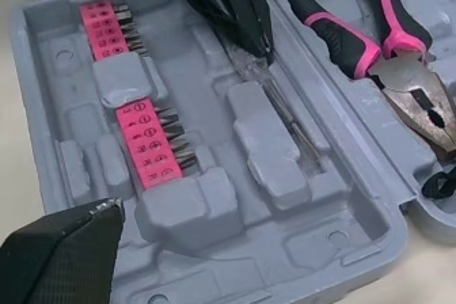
Operator: Where would you grab the pink perforated handle, its left or right side, to pull it out toward the nearest side edge of the image? Answer in JSON.
Robot: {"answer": "left"}
Operator: Which side edge of the frame is the pink perforated handle farthest from: right or left? Answer in JSON.
Robot: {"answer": "right"}
